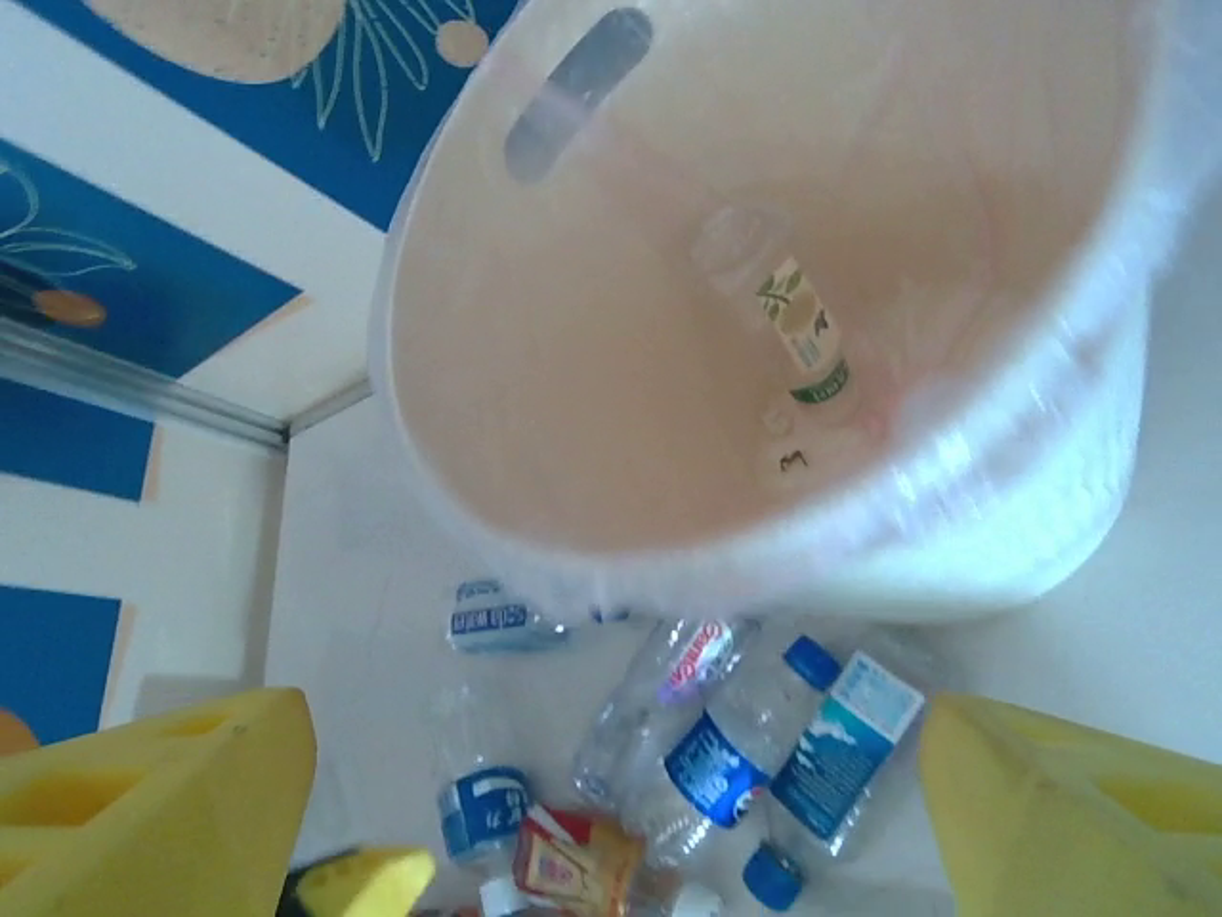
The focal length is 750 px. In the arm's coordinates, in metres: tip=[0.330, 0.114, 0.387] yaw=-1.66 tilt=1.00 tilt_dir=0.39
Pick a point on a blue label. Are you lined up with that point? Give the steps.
Blue label: at (718, 782)
Where the gripper would land, going straight down: (1047, 750)
Error right in the picture ≈ -0.159 m
Error up in the picture ≈ -0.016 m
Picture right, in the arm's axes = (cos(yaw), sin(yaw)) = (cos(-1.66), sin(-1.66)) = (-0.089, -0.996)
Picture up, in the arm's axes = (-sin(yaw), cos(yaw)) = (0.996, -0.089)
Move = error right · picture right + error up · picture up = -0.159 · (-0.089, -0.996) + (-0.016) · (0.996, -0.089) = (-0.002, 0.160) m
Goal = tip + move = (0.330, 0.114) + (-0.002, 0.160) = (0.328, 0.274) m
Length of the move = √((-0.002)² + 0.160²) = 0.160 m
Lined up (within 0.02 m)? 0.160 ≥ 0.02, so no
